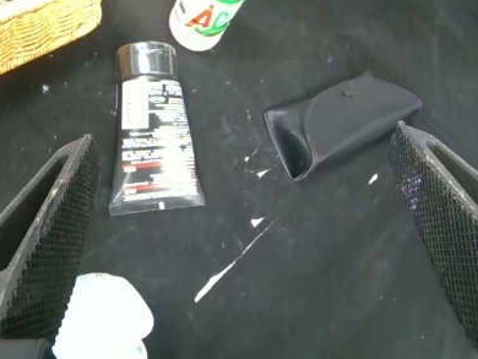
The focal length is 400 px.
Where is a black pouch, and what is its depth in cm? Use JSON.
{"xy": [324, 126], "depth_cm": 37.3}
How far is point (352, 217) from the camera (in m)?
0.374
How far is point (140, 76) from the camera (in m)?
0.295
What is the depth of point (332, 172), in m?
0.386
